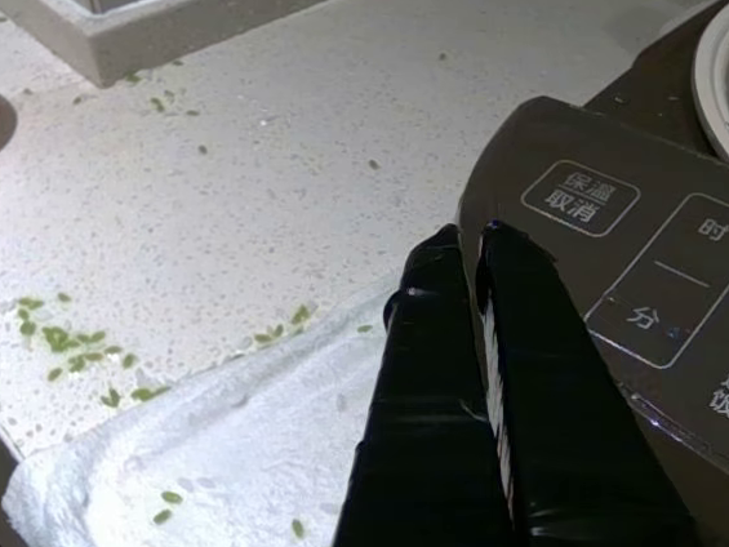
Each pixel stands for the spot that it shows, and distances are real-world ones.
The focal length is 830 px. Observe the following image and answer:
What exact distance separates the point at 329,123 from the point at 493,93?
118 mm

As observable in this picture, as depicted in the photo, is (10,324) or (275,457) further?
(10,324)

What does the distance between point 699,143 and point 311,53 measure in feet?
1.335

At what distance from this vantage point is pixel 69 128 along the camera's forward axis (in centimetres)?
55.4

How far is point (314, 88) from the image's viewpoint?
0.586 meters

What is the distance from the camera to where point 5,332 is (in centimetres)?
42.8

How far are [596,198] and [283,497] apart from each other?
0.211 metres

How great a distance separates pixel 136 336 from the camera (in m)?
0.422

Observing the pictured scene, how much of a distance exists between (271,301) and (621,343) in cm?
29.2

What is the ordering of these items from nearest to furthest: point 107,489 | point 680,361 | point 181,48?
point 680,361 → point 107,489 → point 181,48

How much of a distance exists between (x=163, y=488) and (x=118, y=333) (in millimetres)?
102

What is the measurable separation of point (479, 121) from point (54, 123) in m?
0.276

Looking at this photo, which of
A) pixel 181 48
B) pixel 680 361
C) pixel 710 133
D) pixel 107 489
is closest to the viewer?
pixel 680 361

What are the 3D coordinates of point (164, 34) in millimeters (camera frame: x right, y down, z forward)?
(-139, -167, 602)

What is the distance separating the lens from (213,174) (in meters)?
0.518

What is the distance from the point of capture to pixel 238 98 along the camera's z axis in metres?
0.578

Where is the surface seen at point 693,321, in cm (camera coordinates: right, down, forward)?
(6.6, 1.0, 16.3)

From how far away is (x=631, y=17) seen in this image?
2.158 feet

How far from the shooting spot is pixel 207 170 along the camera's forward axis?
0.520 metres

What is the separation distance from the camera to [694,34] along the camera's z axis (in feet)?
1.009

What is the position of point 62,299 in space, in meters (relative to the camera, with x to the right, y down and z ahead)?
(-0.154, 0.014, 0.442)

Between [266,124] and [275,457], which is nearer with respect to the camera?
[275,457]

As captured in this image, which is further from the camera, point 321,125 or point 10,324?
point 321,125
